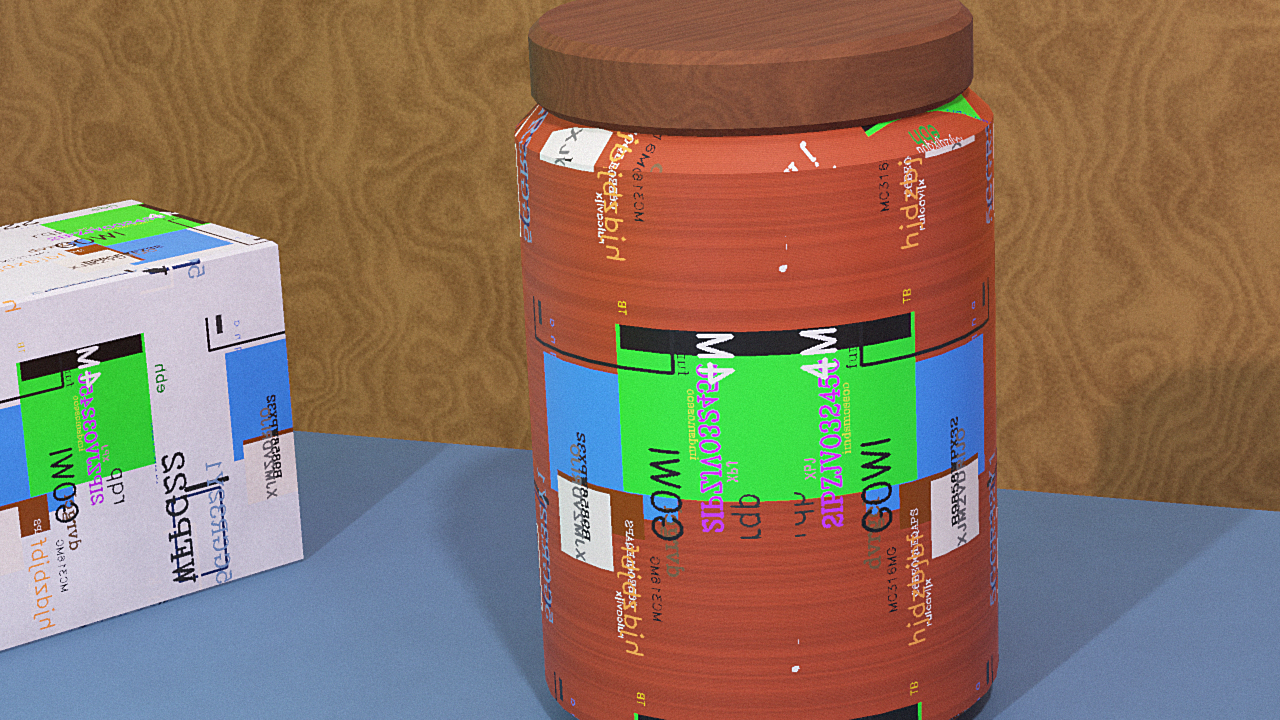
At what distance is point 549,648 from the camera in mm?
549

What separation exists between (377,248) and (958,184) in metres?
0.471

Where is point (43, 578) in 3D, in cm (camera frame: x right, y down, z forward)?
(-12.4, 4.5, 60.3)

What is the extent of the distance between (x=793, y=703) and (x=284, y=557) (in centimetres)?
16.4

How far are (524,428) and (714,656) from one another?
0.443 meters

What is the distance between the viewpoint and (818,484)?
507 millimetres

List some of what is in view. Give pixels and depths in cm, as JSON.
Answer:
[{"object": "jar", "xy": [761, 358], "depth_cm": 49.9}]

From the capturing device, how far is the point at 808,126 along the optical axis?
1.616 feet

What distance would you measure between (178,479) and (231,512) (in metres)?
0.016

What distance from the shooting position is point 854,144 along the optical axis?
1.623ft

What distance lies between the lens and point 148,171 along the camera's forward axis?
0.981 metres

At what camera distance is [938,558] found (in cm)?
52.2

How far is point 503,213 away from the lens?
0.936 m

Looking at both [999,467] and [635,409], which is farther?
[999,467]

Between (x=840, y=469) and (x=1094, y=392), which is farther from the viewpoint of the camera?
(x=1094, y=392)

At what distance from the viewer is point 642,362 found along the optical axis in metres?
0.506

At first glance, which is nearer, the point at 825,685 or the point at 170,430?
the point at 825,685

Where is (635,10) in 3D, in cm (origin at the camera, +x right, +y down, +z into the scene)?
(-0.1, -6.4, 53.3)
